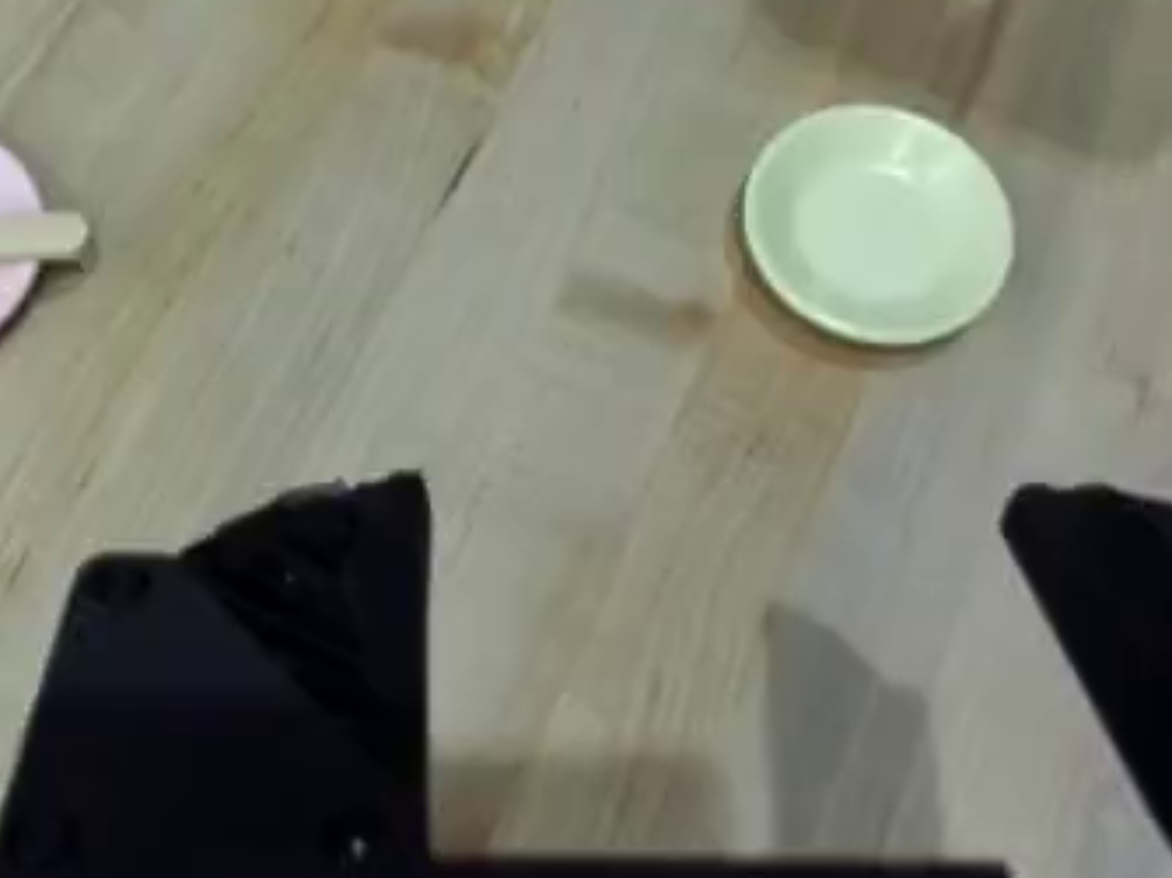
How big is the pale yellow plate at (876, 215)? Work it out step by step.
Actual size ≈ 7.9 cm
Edge pixels: (756, 164), (1000, 286)
Apparent size = √((1000 - 756)² + (286 - 164)²) = 273 px
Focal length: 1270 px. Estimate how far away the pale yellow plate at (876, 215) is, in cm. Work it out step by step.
Distance from the camera = focal length × actual size / apparent size = 1270 × 7.9 / 273 = 36.8 cm
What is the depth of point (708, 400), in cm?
36.8
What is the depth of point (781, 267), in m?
0.373
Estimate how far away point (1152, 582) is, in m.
0.146
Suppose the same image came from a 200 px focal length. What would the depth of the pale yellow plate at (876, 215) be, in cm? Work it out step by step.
Distance from the camera = focal length × actual size / apparent size = 200 × 7.9 / 273 = 5.8 cm
